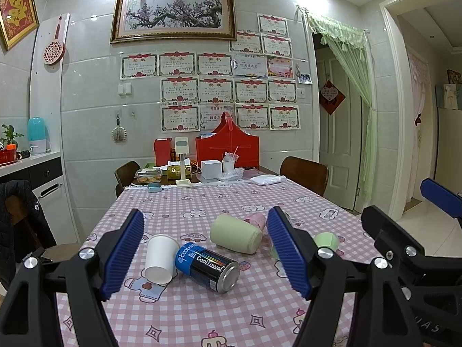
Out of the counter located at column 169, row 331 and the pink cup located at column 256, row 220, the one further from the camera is the pink cup.
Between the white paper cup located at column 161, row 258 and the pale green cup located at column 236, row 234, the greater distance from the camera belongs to the pale green cup.
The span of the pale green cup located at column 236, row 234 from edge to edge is 0.074 m.
